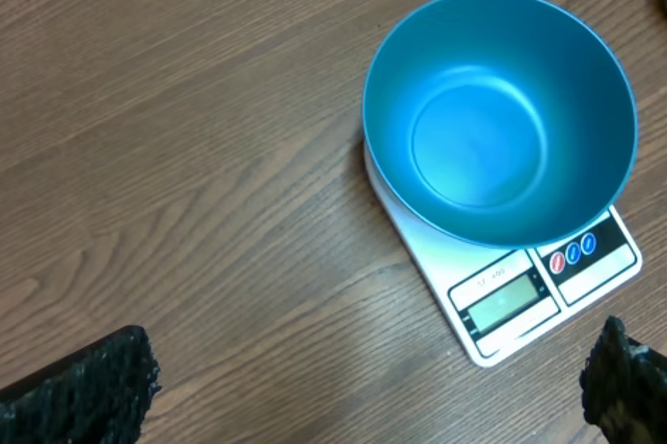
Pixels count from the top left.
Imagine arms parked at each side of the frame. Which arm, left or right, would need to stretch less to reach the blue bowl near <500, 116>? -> right
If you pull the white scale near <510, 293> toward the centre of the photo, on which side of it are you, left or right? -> left
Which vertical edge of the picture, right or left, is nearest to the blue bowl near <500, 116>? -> right
